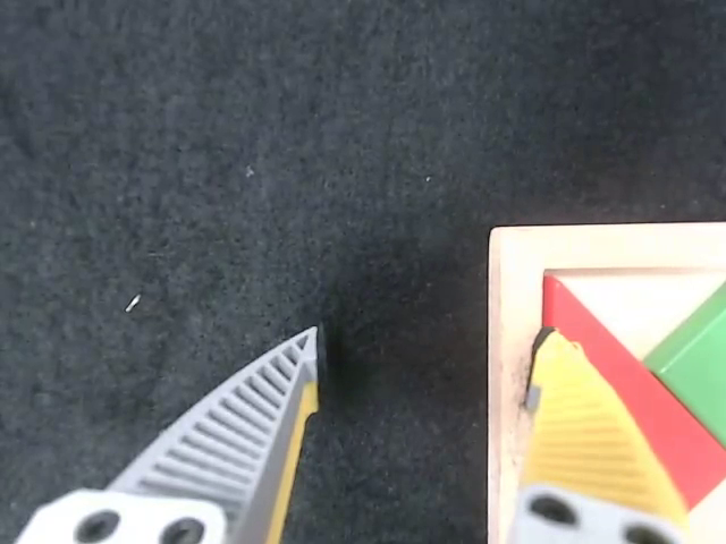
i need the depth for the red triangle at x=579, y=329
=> The camera is 11.7 cm from the red triangle at x=579, y=329.
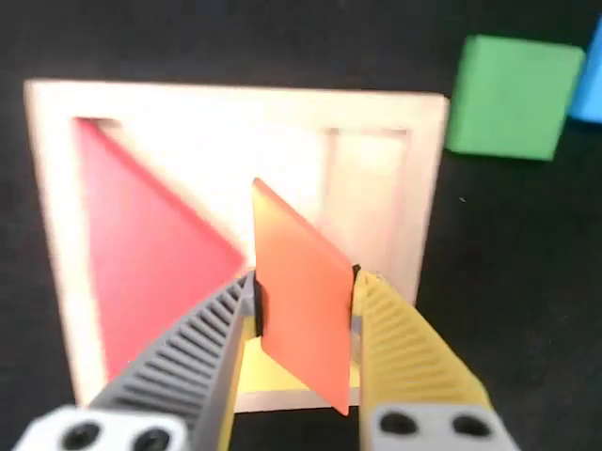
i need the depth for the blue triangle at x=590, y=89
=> The camera is 13.5 cm from the blue triangle at x=590, y=89.
